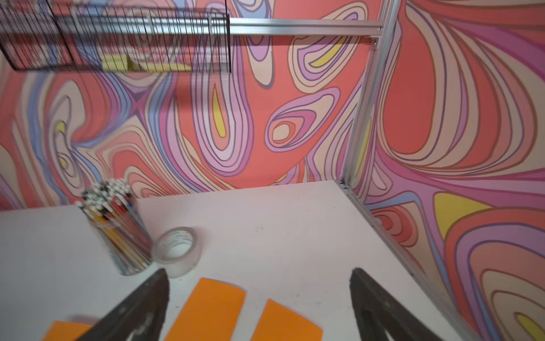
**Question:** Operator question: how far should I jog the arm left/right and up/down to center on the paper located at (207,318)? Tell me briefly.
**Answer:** 10.5cm to the left and 29.7cm down, then it's aligned.

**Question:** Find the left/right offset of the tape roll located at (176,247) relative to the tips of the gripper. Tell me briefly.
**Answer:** About 21.4cm to the left, I think.

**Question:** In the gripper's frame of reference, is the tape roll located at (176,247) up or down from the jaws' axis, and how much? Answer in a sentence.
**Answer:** For the arm to point straight at the tape roll located at (176,247), its up/down shift in the end effector's frame is 27.9cm down.

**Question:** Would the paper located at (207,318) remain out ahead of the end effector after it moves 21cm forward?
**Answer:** nope

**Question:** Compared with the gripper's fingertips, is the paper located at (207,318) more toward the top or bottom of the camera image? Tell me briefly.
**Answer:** The paper located at (207,318) is closer to the bottom edge than the gripper's fingertips.

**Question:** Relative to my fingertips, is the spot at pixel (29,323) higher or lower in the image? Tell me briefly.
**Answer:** The spot at pixel (29,323) is lower in the image.

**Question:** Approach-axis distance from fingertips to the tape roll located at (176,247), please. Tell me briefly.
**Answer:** 27.4cm along the approach axis.

